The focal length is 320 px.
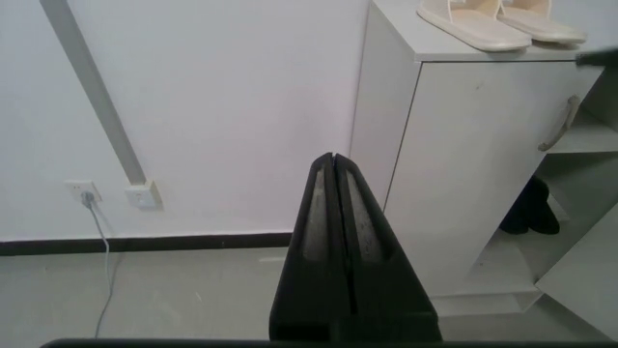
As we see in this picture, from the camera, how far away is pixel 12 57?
64.6 cm

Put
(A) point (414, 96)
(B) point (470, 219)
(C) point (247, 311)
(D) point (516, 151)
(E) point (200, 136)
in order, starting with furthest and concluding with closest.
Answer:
1. (C) point (247, 311)
2. (E) point (200, 136)
3. (B) point (470, 219)
4. (D) point (516, 151)
5. (A) point (414, 96)

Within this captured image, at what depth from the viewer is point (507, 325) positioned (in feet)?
3.23

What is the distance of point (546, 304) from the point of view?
3.375ft

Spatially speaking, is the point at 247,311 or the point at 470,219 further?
the point at 247,311

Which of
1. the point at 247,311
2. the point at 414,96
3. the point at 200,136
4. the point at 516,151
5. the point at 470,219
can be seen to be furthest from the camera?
the point at 247,311

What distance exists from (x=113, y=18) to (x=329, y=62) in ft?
1.49

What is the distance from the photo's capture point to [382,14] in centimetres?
53.6

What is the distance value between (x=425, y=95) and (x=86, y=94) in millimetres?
713

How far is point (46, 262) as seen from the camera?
3.370 feet

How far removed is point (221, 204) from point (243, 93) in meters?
0.38

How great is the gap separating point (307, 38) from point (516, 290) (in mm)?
901

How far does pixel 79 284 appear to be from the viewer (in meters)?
0.99

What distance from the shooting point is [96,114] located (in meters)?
0.73

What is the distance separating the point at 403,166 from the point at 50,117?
0.81 m

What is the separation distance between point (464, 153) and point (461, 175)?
0.176 ft

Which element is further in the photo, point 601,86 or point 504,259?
point 504,259

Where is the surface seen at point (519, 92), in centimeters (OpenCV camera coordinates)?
(31.4, -12.5, 45.0)

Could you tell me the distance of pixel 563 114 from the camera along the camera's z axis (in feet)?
1.59

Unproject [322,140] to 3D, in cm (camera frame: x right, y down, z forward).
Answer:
(4.3, -9.9, 83.6)

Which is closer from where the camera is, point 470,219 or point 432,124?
point 432,124

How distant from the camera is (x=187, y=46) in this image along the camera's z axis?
26.15 inches

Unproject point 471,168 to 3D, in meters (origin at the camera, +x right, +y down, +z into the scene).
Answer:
(0.293, -0.016, 0.544)
